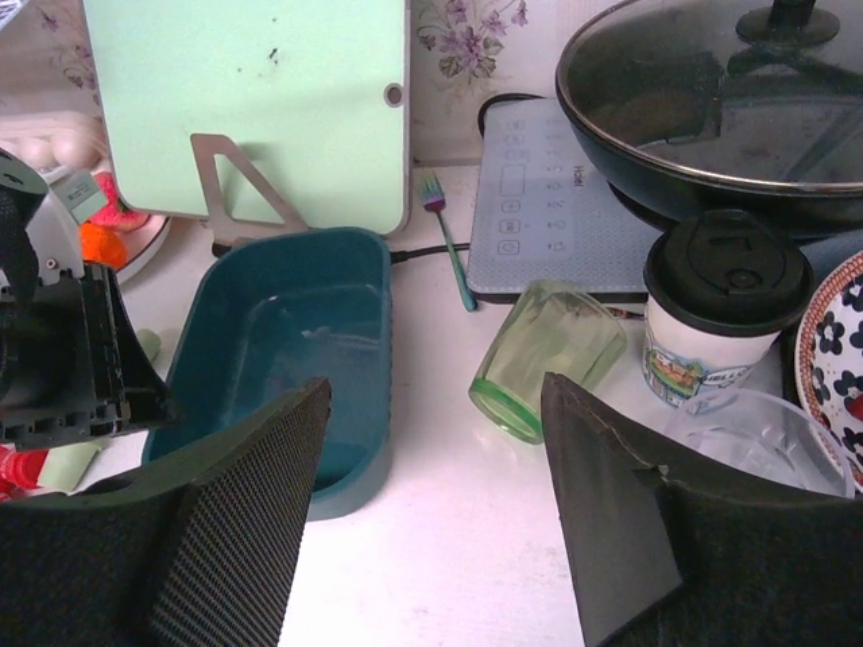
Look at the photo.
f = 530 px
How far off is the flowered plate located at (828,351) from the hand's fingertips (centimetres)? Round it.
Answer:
31 cm
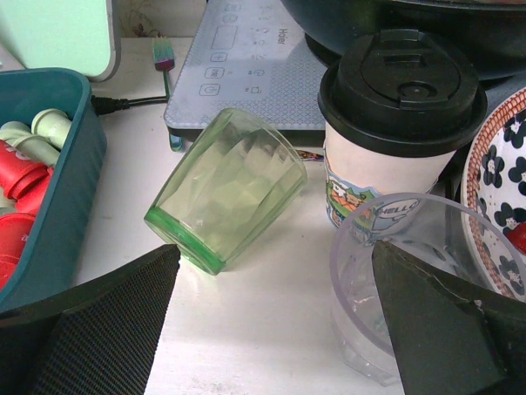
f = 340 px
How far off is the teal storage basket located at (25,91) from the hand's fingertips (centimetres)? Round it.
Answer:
29 cm
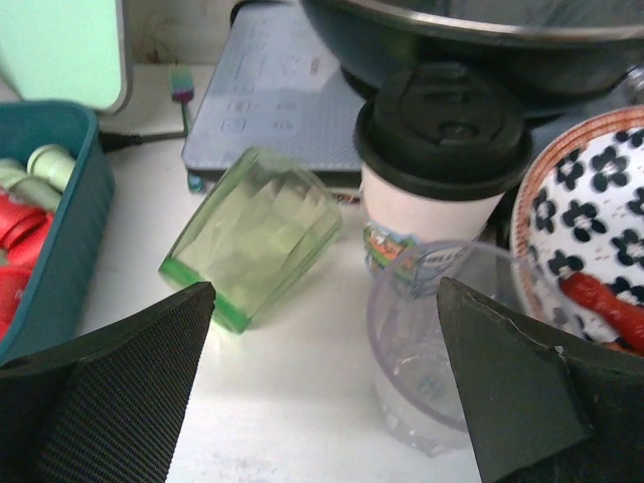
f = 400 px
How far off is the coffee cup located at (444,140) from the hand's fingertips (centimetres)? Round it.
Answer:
9 cm
